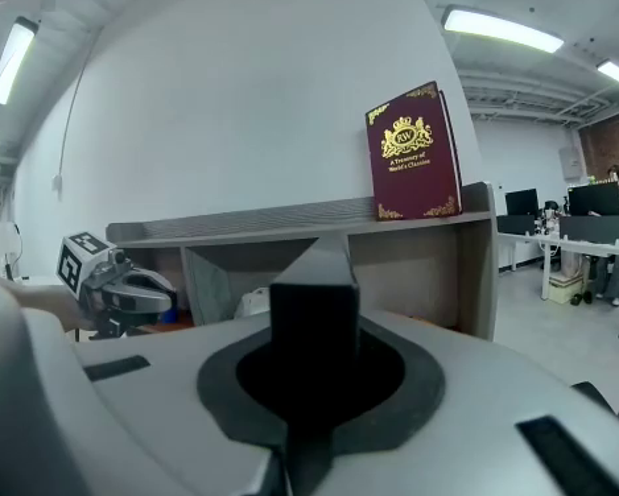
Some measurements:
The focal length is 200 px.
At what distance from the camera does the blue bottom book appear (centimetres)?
No blue bottom book visible.

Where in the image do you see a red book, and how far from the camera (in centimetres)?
(413, 153), 27.3 cm

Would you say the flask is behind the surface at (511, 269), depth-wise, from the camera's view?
Flask not found.

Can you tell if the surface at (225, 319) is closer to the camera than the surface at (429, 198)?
No.

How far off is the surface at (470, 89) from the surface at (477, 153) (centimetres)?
310.3

